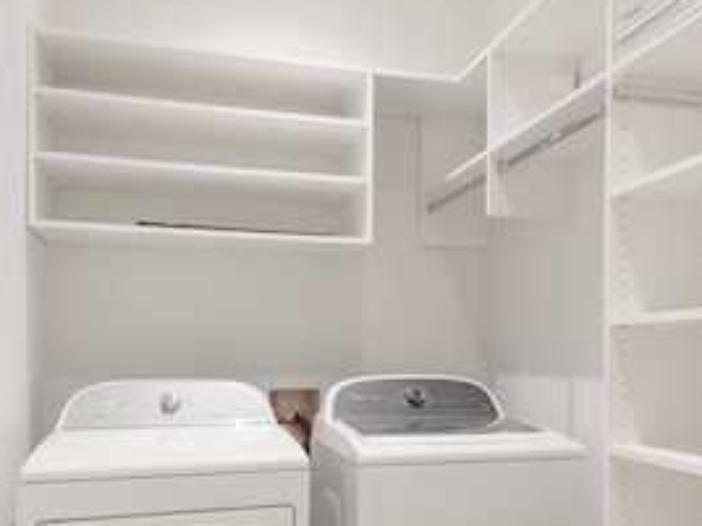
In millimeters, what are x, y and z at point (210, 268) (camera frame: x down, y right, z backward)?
(39, -524, -2628)

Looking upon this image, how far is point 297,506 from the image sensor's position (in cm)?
166

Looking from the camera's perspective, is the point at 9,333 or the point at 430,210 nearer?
the point at 9,333

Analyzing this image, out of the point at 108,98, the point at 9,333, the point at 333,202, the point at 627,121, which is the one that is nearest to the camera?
the point at 627,121

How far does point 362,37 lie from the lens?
2881 millimetres

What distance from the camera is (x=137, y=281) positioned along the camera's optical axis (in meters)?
2.55

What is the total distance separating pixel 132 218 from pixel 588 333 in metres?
1.65

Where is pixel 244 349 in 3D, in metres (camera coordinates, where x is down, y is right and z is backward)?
(0.35, -0.40, -2.60)

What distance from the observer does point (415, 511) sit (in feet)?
5.55

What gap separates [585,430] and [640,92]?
1.04 metres

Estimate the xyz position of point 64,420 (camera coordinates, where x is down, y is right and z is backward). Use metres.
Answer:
(0.50, -0.88, -2.08)

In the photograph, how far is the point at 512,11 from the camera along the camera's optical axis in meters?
2.80

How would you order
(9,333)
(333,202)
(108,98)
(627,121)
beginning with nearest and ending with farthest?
1. (627,121)
2. (9,333)
3. (108,98)
4. (333,202)

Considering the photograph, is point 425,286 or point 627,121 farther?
point 425,286

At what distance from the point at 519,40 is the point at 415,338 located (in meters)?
1.16

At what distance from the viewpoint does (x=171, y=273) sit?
259cm

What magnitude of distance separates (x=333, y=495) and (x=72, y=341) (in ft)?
3.81

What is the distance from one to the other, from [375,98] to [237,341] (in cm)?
106

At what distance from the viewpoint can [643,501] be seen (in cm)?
145

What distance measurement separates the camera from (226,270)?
2636 millimetres

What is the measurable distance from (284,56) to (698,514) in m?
2.16

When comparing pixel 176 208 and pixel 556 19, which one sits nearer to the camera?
pixel 556 19

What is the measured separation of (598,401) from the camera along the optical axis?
2.01 meters
